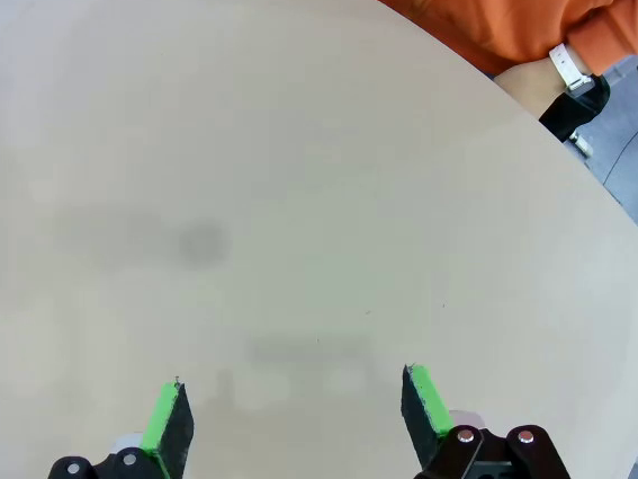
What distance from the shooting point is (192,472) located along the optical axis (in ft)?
0.76

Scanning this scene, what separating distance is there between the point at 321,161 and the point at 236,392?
0.522ft

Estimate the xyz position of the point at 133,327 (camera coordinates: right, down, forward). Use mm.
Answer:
(-122, 58, 248)

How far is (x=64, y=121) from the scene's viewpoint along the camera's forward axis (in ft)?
0.90

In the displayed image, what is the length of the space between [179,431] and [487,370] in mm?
208

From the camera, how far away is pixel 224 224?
261mm

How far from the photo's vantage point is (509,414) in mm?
242

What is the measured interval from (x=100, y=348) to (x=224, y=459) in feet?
0.36

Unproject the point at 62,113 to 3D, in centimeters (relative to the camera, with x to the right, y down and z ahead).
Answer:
(-20.4, -10.3, 27.4)

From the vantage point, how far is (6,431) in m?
0.23

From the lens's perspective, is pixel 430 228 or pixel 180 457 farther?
pixel 430 228

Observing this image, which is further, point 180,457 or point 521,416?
point 521,416

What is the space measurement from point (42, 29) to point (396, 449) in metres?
0.46

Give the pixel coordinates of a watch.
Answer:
(563, 69)

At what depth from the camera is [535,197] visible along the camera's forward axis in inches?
10.56

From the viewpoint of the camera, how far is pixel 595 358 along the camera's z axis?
0.818ft

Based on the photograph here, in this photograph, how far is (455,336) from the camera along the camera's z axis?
25.1cm
